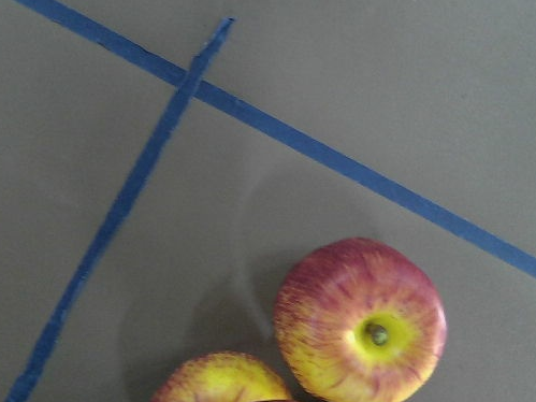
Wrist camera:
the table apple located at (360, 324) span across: 68 mm
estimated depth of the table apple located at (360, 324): 200 mm
